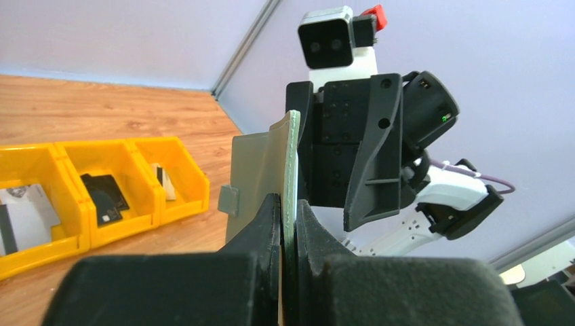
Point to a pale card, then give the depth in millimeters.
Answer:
[27,214], 443 millimeters

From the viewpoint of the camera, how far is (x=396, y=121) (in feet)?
0.667

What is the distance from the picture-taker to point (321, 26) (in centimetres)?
22.6

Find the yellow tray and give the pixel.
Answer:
(184, 178)

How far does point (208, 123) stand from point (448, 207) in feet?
2.347

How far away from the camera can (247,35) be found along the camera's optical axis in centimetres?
101.3

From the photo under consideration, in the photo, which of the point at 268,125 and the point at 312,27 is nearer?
the point at 312,27

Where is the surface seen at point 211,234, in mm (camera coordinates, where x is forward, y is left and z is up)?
(648, 179, -152)

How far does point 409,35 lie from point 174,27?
25.17 inches

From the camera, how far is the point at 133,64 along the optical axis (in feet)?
2.609

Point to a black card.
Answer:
(102, 194)

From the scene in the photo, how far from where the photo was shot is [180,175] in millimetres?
661

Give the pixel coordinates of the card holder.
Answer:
(259, 168)

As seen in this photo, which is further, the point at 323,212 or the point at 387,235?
the point at 323,212

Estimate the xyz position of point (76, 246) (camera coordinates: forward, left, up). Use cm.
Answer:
(42.9, 32.1, -11.9)

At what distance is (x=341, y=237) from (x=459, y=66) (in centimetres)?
61.0

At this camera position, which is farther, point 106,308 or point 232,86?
point 232,86

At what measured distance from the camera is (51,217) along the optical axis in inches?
18.13

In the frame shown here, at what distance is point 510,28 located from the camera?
680 millimetres

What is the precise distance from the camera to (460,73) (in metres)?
0.743

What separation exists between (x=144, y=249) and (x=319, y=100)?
460 millimetres
